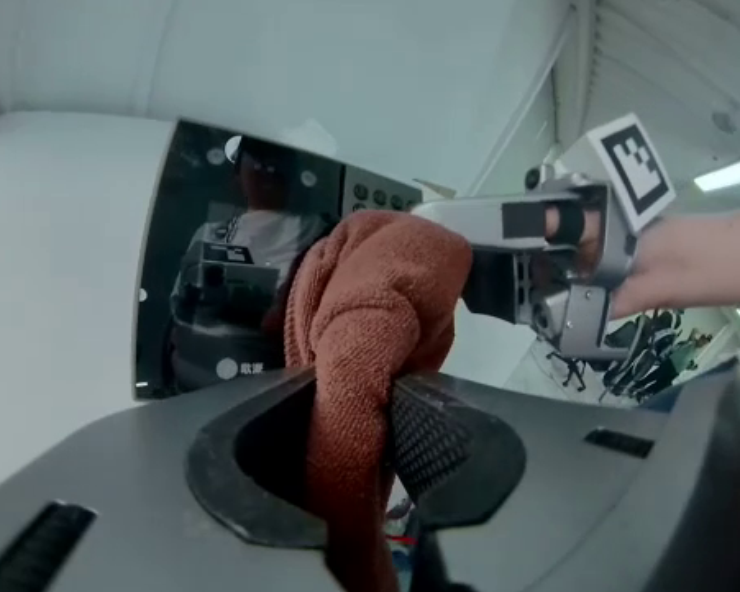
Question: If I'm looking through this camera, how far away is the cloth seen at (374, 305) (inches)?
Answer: The camera is 3.6 in from the cloth seen at (374, 305).

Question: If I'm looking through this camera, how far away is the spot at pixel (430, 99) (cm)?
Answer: About 75.6 cm.

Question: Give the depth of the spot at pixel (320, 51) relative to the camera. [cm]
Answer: I'd say 40.6 cm.

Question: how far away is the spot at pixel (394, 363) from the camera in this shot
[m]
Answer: Around 0.089 m.

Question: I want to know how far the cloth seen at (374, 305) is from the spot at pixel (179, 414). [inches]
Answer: Around 2.7 in.

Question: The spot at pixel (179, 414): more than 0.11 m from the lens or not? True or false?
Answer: false

